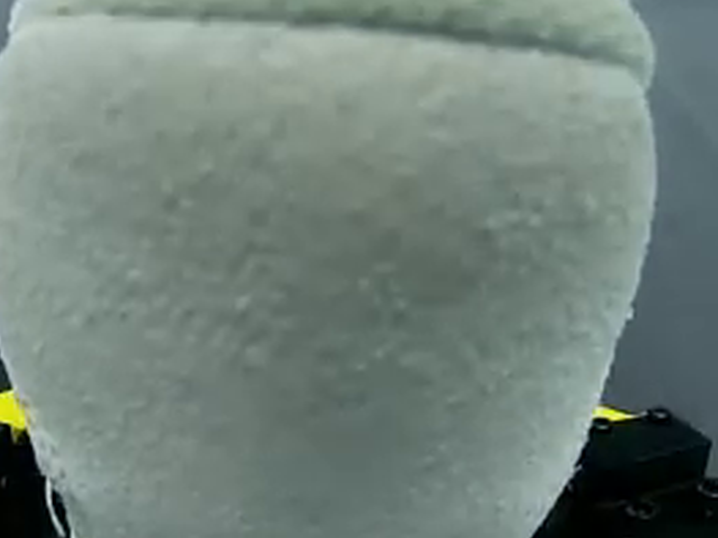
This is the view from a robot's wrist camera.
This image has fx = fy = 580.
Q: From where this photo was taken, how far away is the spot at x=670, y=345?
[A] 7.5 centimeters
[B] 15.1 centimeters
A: [B]
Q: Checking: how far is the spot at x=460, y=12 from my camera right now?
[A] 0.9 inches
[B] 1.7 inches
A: [B]
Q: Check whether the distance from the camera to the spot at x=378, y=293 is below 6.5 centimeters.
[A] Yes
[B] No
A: [A]
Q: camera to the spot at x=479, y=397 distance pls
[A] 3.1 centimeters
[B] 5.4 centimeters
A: [B]
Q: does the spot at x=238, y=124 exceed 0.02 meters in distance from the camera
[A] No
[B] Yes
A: [B]
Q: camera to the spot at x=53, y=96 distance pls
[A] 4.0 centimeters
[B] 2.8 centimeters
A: [A]
